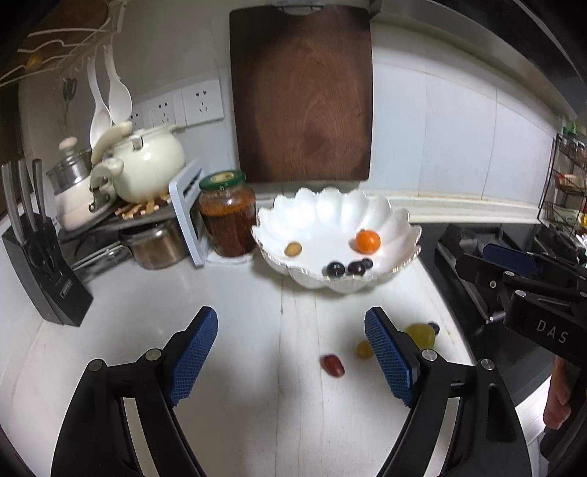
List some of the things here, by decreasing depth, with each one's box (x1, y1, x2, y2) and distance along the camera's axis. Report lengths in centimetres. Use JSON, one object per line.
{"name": "white scalloped bowl", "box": [252, 188, 421, 294], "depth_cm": 43.4}
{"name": "small yellow fruit", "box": [284, 241, 302, 257], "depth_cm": 38.3}
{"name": "orange cherry tomato", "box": [355, 230, 381, 254], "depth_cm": 37.1}
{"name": "glass jar", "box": [198, 170, 256, 258], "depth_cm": 34.7}
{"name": "wooden cutting board", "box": [230, 5, 373, 182], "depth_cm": 33.5}
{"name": "dark blueberry", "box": [325, 261, 346, 278], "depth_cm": 33.5}
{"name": "dark blueberry", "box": [347, 261, 367, 276], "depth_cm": 33.4}
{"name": "cream enamel pot", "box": [90, 121, 185, 204], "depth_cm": 29.6}
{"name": "small yellow fruit", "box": [356, 340, 374, 360], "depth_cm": 23.6}
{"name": "green fruit", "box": [405, 323, 435, 350], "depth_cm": 21.2}

